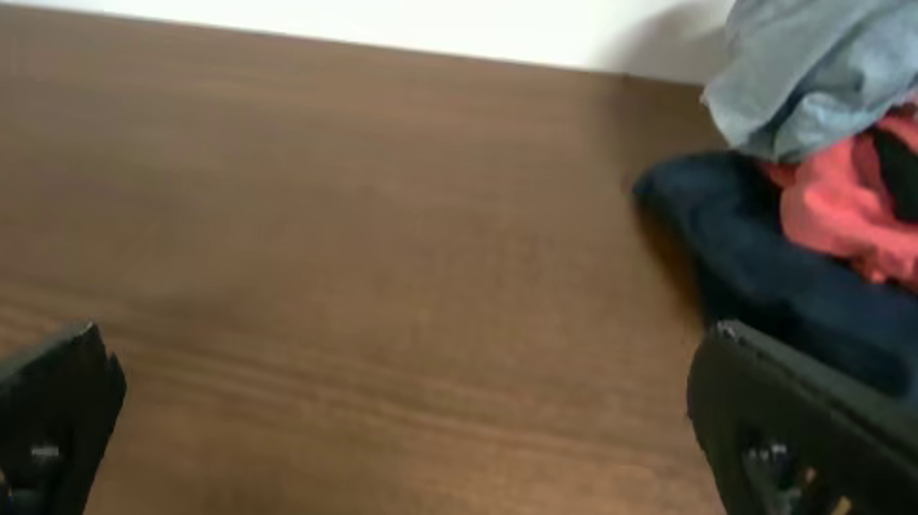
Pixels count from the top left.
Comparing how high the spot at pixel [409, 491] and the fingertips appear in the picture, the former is lower.
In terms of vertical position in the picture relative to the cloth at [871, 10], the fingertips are further down.
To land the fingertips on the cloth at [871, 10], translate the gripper 22.8 centimeters right, 3.1 centimeters up and 23.9 centimeters forward.
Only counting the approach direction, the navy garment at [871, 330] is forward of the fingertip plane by 14.0 centimeters.
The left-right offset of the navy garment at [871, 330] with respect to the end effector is 19.8 centimeters right.
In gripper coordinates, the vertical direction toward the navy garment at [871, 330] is down.
